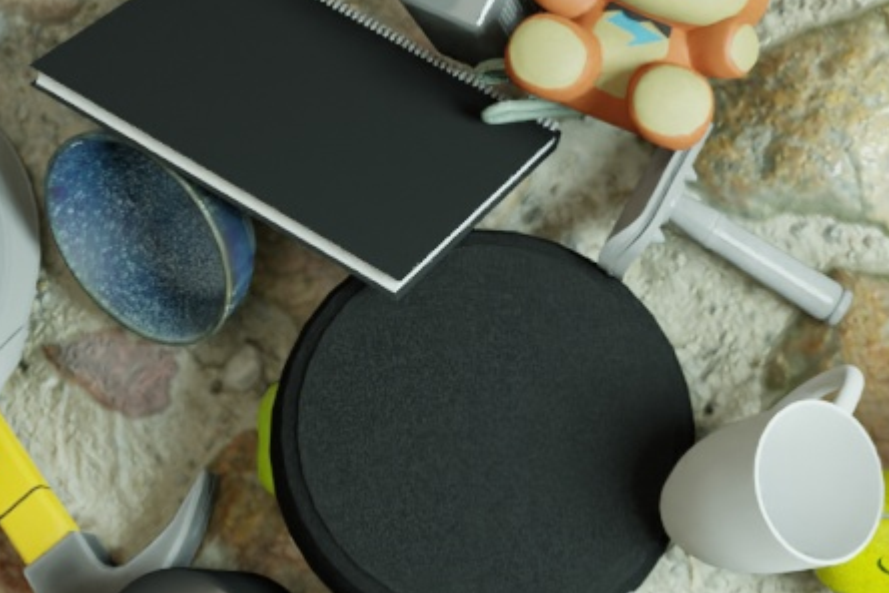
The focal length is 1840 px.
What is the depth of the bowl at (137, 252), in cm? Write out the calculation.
Edges: (44, 177), (239, 306)
True size ≈ 11.5 cm
Apparent size = sqrt((239 - 44)^2 + (306 - 177)^2) = 234 px
Distance = focal length * true size / apparent size = 1840 * 11.5 / 234 = 90.4 cm
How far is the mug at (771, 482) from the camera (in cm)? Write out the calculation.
Edges: (661, 491), (884, 491)
True size ≈ 10.0 cm
Apparent size = 884 - 661 = 223 px
Distance = focal length * true size / apparent size = 1840 * 10.0 / 223 = 82.5 cm
